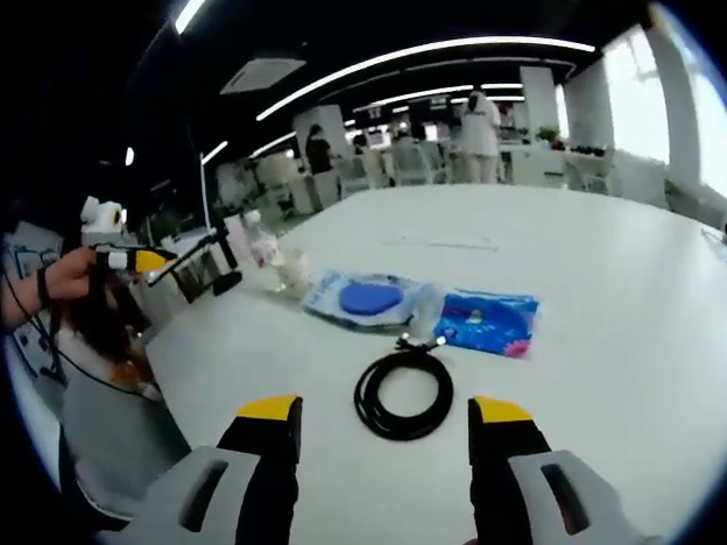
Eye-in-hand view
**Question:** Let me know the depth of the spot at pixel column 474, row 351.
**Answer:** Seen from the camera, the spot at pixel column 474, row 351 lies at a depth of 0.26 meters.

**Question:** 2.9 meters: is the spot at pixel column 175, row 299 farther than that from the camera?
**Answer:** No

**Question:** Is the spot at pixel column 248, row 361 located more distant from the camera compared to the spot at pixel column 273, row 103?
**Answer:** No

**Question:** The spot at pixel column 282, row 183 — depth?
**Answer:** The photo places the spot at pixel column 282, row 183 at a depth of 4.42 meters.

